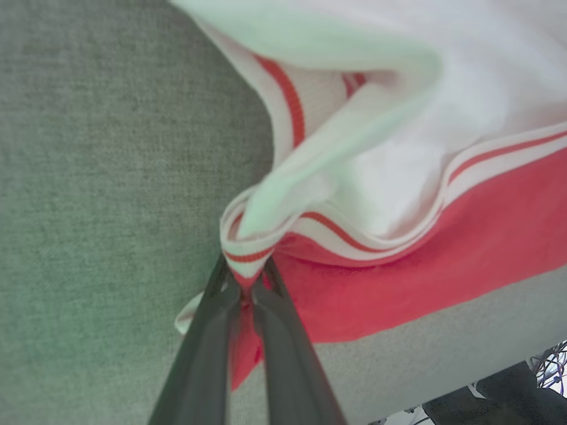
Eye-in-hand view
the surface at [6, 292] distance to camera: 8.5 centimetres
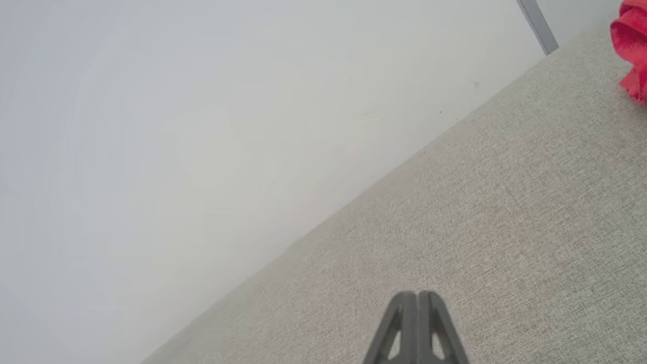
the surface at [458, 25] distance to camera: 57.9 centimetres
